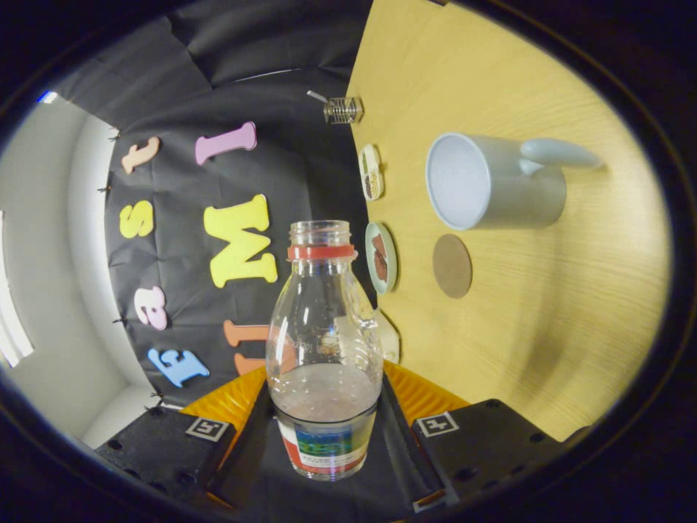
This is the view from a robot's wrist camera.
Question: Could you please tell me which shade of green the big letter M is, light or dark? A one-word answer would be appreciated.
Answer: Yellow

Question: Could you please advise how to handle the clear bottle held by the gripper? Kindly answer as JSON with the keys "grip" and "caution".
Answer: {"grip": "Hold it gently but firmly around the body without squeezing hard", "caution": "Keep it upright, because the top is open and any contents could spill"}

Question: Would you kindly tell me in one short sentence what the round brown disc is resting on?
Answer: The round brown disc is on the light wooden table.

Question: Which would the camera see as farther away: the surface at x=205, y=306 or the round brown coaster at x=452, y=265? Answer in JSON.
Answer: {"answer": "surface at x=205, y=306"}

